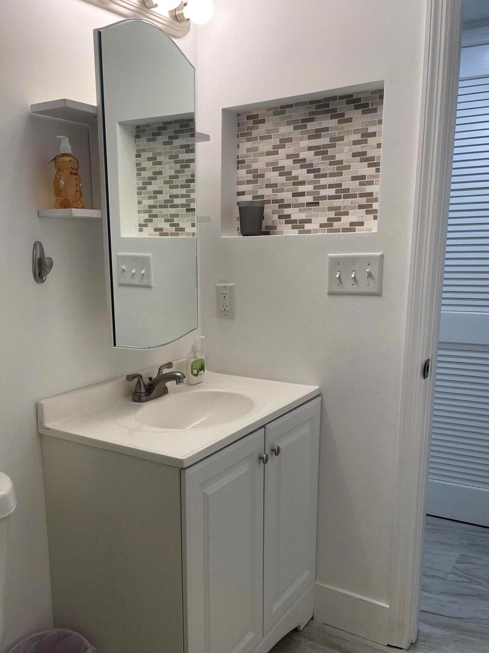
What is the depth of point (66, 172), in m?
1.467
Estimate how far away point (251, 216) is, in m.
1.950
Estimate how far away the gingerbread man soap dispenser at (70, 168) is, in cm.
149.8
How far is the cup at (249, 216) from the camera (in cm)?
199.5
